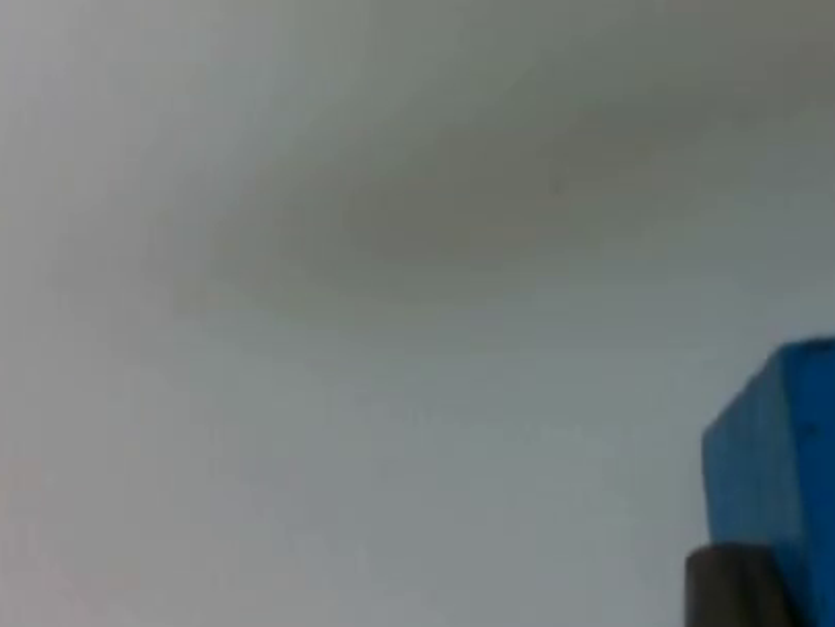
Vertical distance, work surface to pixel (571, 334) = 0.0 cm
